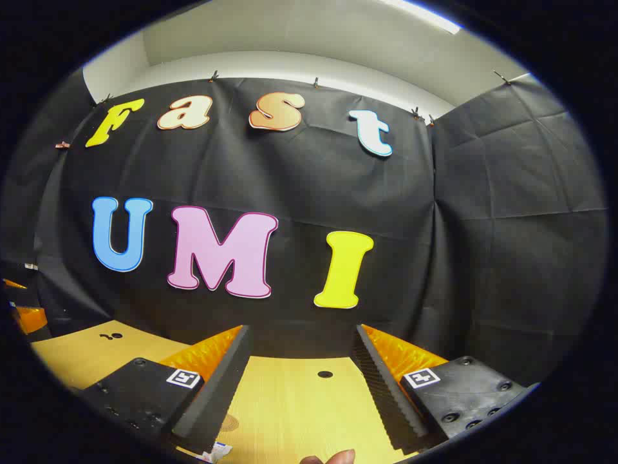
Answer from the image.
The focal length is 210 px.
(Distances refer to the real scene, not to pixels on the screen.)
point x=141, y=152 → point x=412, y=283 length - 126.6 centimeters
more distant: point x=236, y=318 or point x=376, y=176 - point x=376, y=176
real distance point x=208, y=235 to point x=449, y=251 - 88.8 centimeters
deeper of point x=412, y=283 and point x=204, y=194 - point x=412, y=283
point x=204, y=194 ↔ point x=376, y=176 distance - 64.8 centimeters
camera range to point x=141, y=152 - 56.3 centimeters
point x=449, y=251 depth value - 66.5 centimeters
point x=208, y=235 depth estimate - 62.6 centimeters
